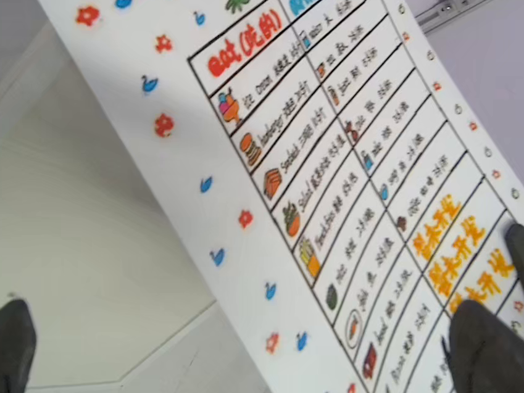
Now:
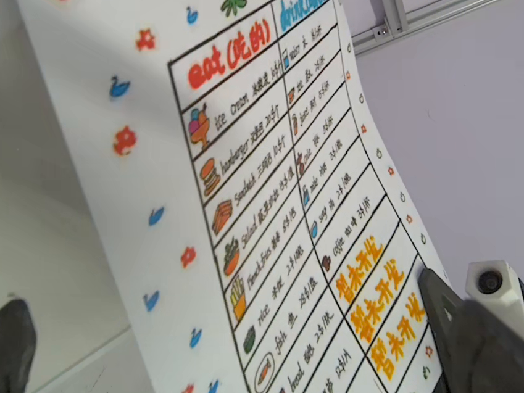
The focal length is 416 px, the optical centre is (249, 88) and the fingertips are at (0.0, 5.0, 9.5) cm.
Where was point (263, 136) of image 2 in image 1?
[297, 110]
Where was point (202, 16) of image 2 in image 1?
[209, 17]
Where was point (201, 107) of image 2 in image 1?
[226, 91]
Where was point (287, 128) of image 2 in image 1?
[323, 100]
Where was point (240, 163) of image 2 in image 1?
[278, 136]
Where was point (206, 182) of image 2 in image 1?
[248, 154]
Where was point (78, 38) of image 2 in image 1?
[107, 52]
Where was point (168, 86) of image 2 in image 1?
[191, 77]
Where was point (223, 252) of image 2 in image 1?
[281, 215]
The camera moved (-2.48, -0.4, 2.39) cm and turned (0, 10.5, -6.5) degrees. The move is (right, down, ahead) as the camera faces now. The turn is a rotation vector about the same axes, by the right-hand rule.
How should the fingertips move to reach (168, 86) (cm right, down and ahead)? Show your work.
In image 1: (191, 77)
Lens distortion: small
With the camera's turn undone = (191, 77) rotated by (0, -10.5, 6.5) degrees = (112, 65)
Disparity in x = 112 − 168 = -56 px
Pixels from centre = 112 − 249 = -137 px
Depth = (focal length × move right − pixels from centre × move ahead) / disparity = (416 × (-2.48) − (-137) × 2.39) / (-56) = (-1031.68 − (-327.43)) / (-56) = -704.25 / (-56) = 12.6 cm
Right of the camera = (x − centre x) × depth / focal length = (168 − 249) × 12.6 / 416 = -2.5 cm
Down from the camera = (y − centre y) × depth / focal length = (86 − 88) × 12.6 / 416 = -0.1 cm
Offset = (right, down, depth) − fingertips = (-2.5, -0.1, 12.6) − (0.0, 5.0, 9.5) = (-2.5, -5.1, 3.1) cm
Would the fingertips close on that exact spot? no
